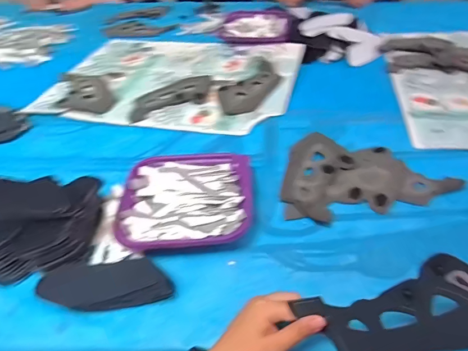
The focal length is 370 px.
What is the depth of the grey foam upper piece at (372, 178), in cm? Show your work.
Edges: (291, 147), (464, 187)
Physical span: about 29.1 cm
Span in the image = sqrt((464 - 291)^2 + (187 - 147)^2) = 178 px
Depth = focal length * physical span / span in the image = 370 * 29.1 / 178 = 60.5 cm
